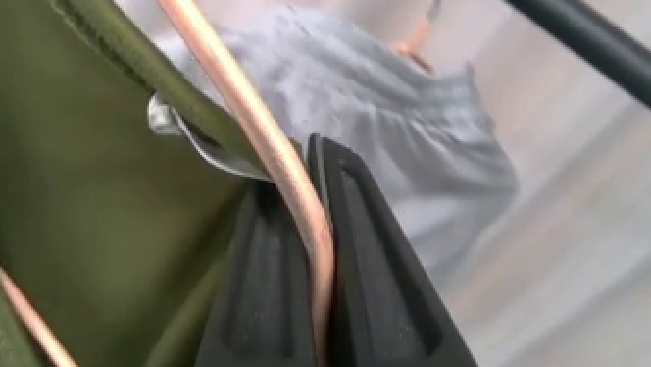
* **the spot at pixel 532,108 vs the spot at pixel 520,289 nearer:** The spot at pixel 532,108
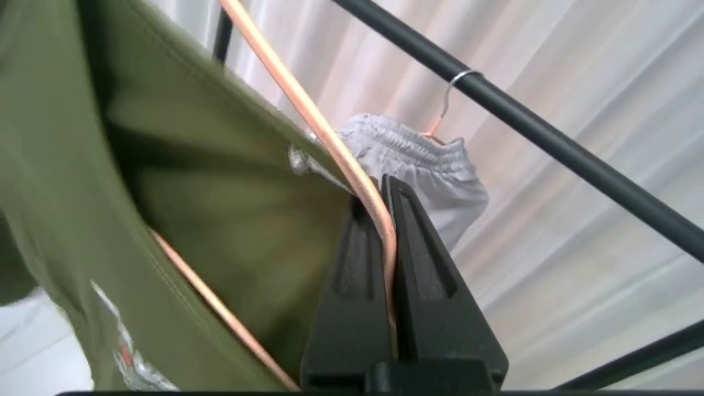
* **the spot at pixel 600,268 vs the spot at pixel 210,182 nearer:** The spot at pixel 210,182
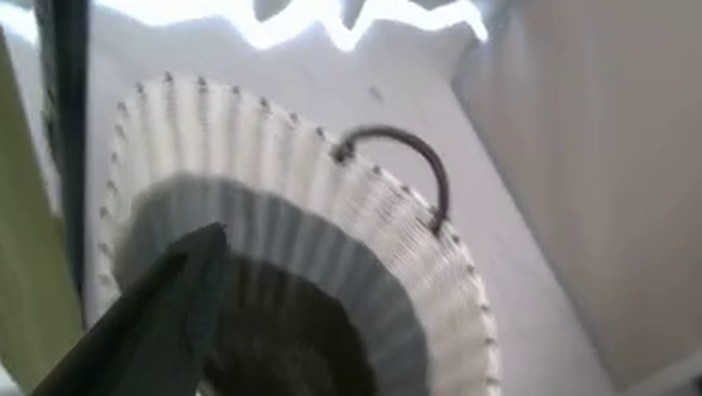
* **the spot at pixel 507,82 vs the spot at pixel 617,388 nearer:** The spot at pixel 617,388
